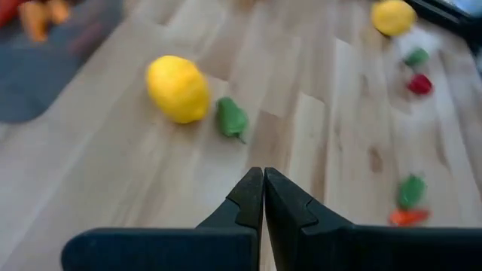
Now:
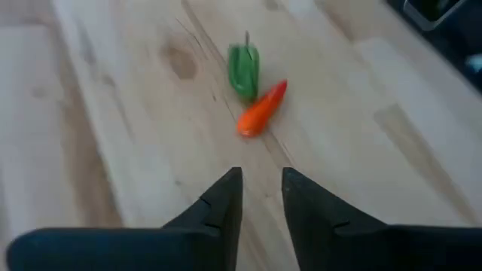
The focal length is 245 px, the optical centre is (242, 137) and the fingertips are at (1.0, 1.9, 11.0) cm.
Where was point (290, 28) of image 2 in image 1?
[449, 183]
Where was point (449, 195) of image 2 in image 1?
out of view
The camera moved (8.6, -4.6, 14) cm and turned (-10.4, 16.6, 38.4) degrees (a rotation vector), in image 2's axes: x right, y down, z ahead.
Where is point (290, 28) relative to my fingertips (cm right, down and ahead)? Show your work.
Same point in image 1: (449, 183)
Lens distortion: small, but the point shifts too little to triangulate reliably
Estimated depth ≈ 21.6 cm
Right of the camera = (x − centre x) × depth / focal length = (290 − 242) × 21.6 / 245 = 4.2 cm
Down from the camera = (y − centre y) × depth / focal length = (28 − 137) × 21.6 / 245 = -9.6 cm
From the fingertips = (right, down, depth) − fingertips = (4.2, -9.6, 21.6) − (1.0, 1.9, 11.0) = (3.2, -11.5, 10.6) cm
Between the fingers? no
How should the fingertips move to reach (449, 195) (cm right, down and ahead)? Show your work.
Same point in image 1: out of view, so can't triangulate
Estimated depth ≈ 16.9 cm
Right of the camera ≈ 14.5 cm
Down from the camera ≈ 4.0 cm
From the fingertips = (right, down, depth) − fingertips = (14.5, 4.0, 16.9) − (1.0, 1.9, 11.0) = (13.5, 2.1, 5.9) cm
Between the fingers? no
